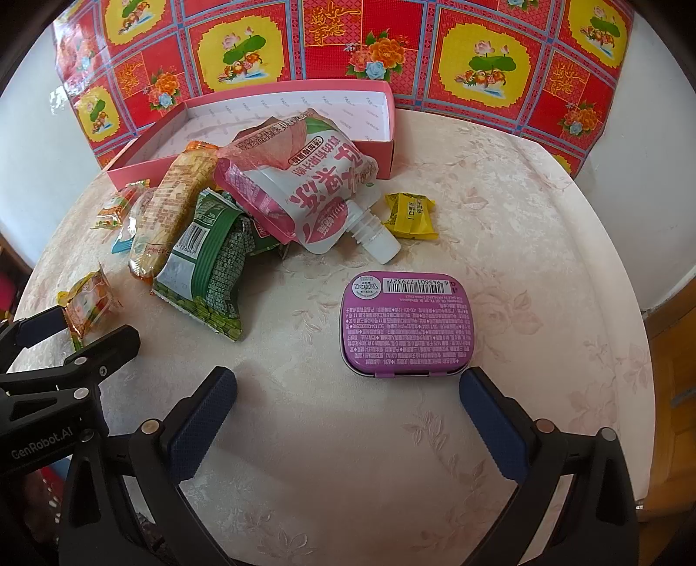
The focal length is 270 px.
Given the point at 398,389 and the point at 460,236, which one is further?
the point at 460,236

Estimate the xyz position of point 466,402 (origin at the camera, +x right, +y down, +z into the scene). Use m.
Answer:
(0.049, 0.046, 0.097)

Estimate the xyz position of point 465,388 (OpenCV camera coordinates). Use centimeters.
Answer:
(4.9, 4.0, 9.9)

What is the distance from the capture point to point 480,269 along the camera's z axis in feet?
0.46

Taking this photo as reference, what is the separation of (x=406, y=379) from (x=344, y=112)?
270 mm

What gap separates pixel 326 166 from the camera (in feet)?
0.38

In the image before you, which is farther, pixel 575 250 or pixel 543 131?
pixel 543 131

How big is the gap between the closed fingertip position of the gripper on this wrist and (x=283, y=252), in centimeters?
7.0

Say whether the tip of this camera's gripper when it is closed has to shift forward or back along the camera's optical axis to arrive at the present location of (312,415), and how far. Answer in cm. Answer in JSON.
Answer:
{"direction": "back", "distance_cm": 2.7}

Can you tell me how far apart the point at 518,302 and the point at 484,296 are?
0.074 feet

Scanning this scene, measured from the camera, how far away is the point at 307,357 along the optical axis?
4.53 inches

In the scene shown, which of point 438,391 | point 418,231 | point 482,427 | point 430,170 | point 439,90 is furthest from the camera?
point 439,90

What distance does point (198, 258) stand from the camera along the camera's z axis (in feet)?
0.33

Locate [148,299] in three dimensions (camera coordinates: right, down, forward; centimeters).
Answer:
(-12.1, 0.5, 12.7)

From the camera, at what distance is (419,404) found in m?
0.10

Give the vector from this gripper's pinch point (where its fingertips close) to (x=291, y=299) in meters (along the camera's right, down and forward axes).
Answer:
(-0.030, -0.032, 0.001)

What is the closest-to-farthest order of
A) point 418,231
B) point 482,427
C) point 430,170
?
point 482,427
point 418,231
point 430,170

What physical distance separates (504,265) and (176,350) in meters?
0.19

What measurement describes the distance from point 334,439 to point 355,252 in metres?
0.10

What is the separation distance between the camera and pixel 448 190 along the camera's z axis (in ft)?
0.59

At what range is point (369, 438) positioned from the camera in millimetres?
97

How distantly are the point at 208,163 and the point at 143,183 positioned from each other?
99 millimetres

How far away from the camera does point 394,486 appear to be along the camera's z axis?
3.40 inches

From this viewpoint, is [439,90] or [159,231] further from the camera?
[439,90]

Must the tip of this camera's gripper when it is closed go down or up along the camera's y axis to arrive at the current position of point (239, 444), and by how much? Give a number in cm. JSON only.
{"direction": "down", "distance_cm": 2.8}

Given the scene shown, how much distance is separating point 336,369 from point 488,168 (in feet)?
0.69

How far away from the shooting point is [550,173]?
0.20 metres
